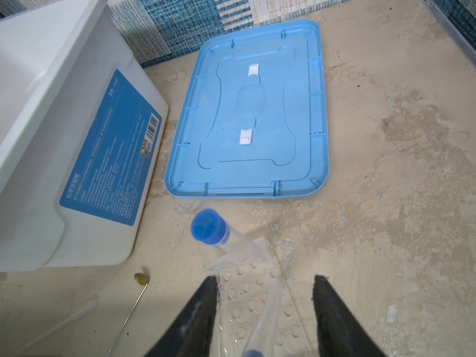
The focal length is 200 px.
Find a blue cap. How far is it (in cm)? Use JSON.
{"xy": [207, 225], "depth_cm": 10.5}
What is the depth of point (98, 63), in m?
0.244
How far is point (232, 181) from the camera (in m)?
0.295
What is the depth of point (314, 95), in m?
0.320
